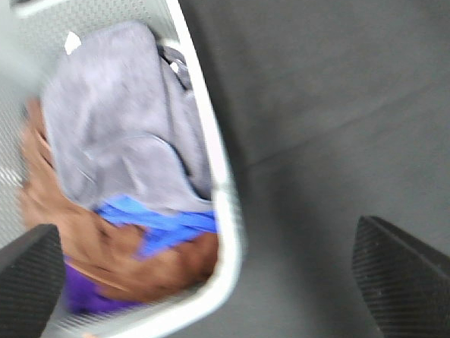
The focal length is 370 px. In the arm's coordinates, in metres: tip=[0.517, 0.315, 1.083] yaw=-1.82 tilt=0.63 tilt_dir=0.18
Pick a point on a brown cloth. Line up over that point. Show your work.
Brown cloth: pixel (99, 248)
Going straight down, the gripper lands at: (283, 231)
Error right in the image ≈ -0.202 m
Error up in the image ≈ -0.020 m
Image right, in the arm's axes = (cos(yaw), sin(yaw)) = (cos(-1.82), sin(-1.82)) = (-0.247, -0.969)
Image up, in the arm's axes = (-sin(yaw), cos(yaw)) = (0.969, -0.247)
Move = error right * image right + error up * image up = -0.202 * (-0.247, -0.969) + (-0.020) * (0.969, -0.247) = (0.031, 0.201) m
Goal = tip + move = (0.517, 0.315) + (0.031, 0.201) = (0.548, 0.516) m
Length of the move = sqrt(0.031^2 + 0.201^2) = 0.203 m
Already lined up (within 0.02 m)? 0.203 >= 0.02, so no
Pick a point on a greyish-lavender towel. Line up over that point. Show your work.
Greyish-lavender towel: pixel (125, 136)
Going straight down, the gripper lands at: (283, 231)
Error right in the image ≈ -0.167 m
Error up in the image ≈ 0.106 m
Image right, in the arm's axes = (cos(yaw), sin(yaw)) = (cos(-1.82), sin(-1.82)) = (-0.247, -0.969)
Image up, in the arm's axes = (-sin(yaw), cos(yaw)) = (0.969, -0.247)
Move = error right * image right + error up * image up = -0.167 * (-0.247, -0.969) + 0.106 * (0.969, -0.247) = (0.144, 0.136) m
Goal = tip + move = (0.517, 0.315) + (0.144, 0.136) = (0.661, 0.451) m
Length of the move = sqrt(0.144^2 + 0.136^2) = 0.198 m
Already lined up (within 0.02 m)? 0.198 >= 0.02, so no
